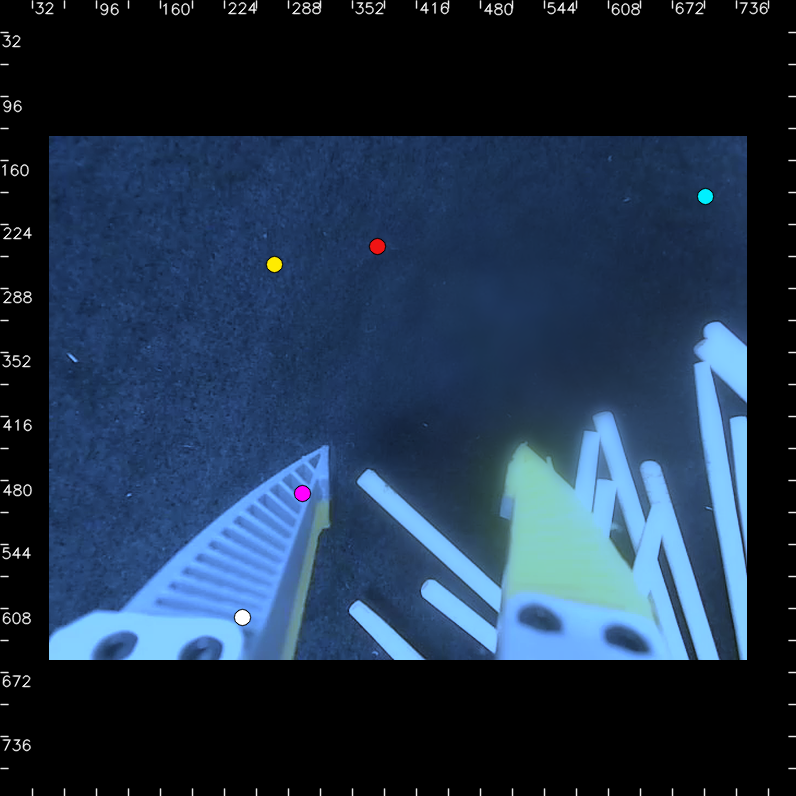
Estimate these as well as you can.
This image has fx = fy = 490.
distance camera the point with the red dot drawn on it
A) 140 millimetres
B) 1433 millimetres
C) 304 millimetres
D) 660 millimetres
A)
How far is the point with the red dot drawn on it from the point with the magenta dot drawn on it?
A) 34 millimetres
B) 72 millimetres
B)
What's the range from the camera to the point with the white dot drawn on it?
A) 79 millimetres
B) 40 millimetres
A)
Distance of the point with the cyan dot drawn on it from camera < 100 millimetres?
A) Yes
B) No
B)
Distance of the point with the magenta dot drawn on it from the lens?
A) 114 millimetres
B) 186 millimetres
A)
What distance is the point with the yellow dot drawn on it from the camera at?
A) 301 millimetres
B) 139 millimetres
B)
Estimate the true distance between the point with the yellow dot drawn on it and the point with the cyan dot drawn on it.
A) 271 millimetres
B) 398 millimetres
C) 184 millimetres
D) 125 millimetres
D)
